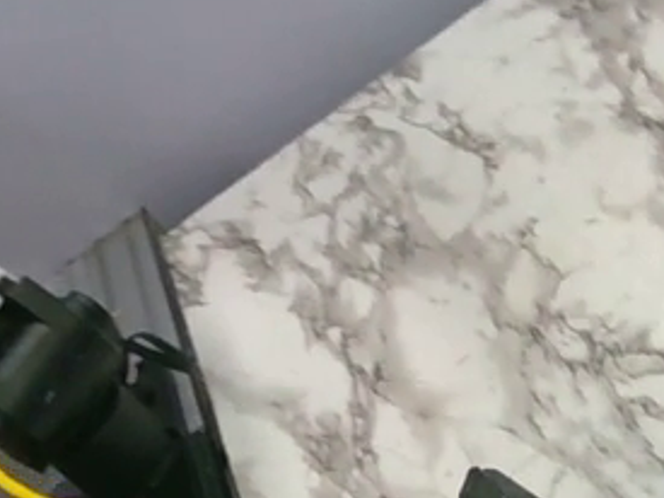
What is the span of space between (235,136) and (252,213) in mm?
105

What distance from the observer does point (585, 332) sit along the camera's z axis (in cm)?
52.7

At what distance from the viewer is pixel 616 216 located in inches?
22.56

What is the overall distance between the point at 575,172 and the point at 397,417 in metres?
0.177

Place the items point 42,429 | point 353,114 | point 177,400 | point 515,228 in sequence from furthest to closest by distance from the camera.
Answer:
point 353,114
point 177,400
point 515,228
point 42,429

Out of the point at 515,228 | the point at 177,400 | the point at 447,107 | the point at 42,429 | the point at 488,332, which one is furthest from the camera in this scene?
the point at 447,107

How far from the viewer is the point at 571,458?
1.570 feet

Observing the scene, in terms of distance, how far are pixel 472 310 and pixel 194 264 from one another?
10.32 inches

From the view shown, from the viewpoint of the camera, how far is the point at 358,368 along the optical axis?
0.597 meters

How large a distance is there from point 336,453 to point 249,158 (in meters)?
0.365

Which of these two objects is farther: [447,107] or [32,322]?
[447,107]

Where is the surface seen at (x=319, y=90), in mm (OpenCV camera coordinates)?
(-12, -124, 854)

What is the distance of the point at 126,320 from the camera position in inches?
30.26

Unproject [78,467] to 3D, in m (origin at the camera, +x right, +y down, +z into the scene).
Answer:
(-0.143, 0.123, 0.574)

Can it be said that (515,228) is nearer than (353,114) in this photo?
Yes

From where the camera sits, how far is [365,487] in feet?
1.742

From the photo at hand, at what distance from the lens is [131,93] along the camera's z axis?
0.810 m

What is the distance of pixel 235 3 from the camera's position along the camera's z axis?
0.800 m

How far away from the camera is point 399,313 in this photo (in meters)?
0.612

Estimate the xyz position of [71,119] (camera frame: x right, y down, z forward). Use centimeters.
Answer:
(-20.2, -9.9, 80.7)

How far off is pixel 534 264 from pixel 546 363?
0.072 m

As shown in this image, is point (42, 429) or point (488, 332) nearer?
point (42, 429)

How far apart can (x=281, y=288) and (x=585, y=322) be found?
0.223 meters
